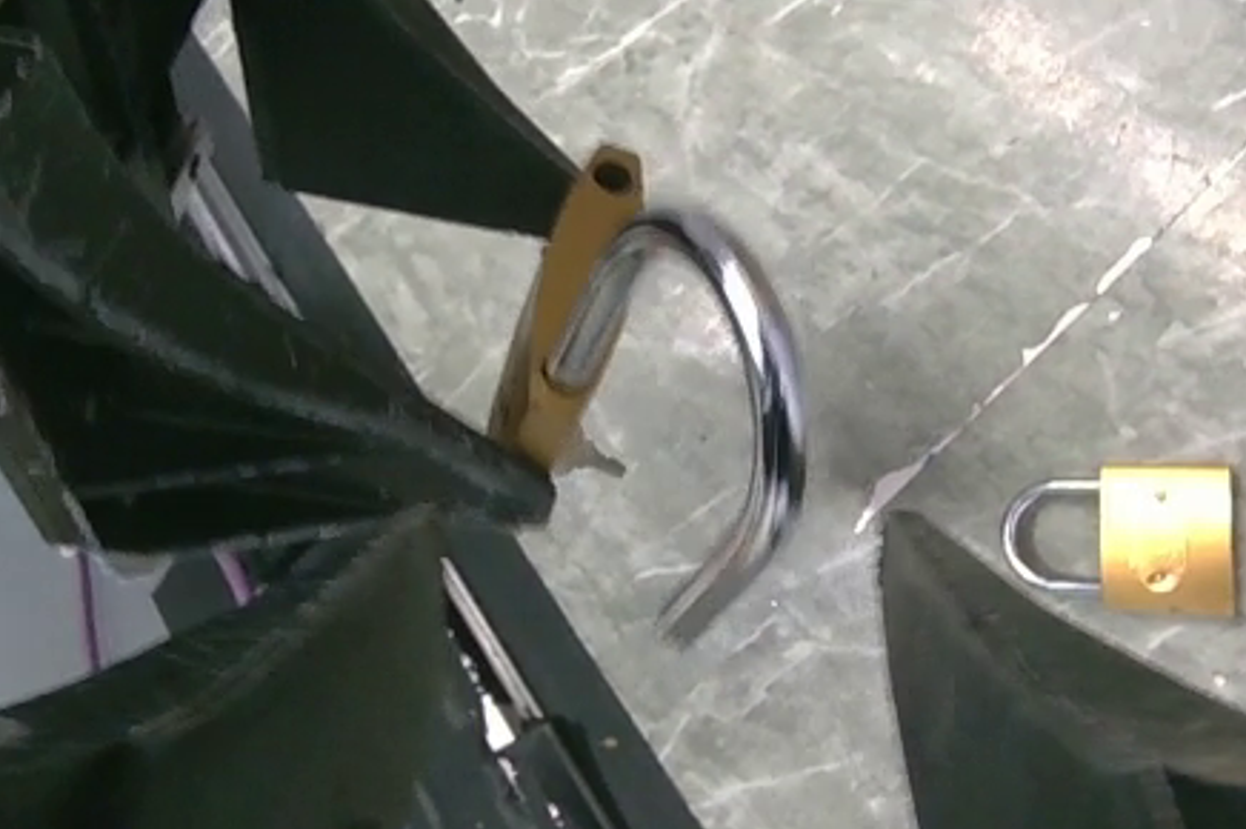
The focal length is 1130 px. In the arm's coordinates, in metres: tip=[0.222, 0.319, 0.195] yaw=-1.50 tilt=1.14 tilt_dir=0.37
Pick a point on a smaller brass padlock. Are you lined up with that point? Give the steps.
Smaller brass padlock: pixel (1167, 518)
Going straight down, the gripper lands at: (783, 540)
Gap right in the image ≈ 0.033 m
Gap up in the image ≈ 0.010 m
Image right, in the arm's axes = (cos(yaw), sin(yaw)) = (cos(-1.50), sin(-1.50)) = (0.071, -0.997)
Image up, in the arm's axes = (-sin(yaw), cos(yaw)) = (0.997, 0.071)
Move = gap right × image right + gap up × image up = 0.033 × (0.071, -0.997) + 0.010 × (0.997, 0.071) = (0.012, -0.032) m
Target = tip + move = (0.222, 0.319) + (0.012, -0.032) = (0.234, 0.287) m
Length of the move = √(0.012² + (-0.032)²) = 0.034 m
Lined up (within 0.02 m)? 0.034 ≥ 0.02, so no
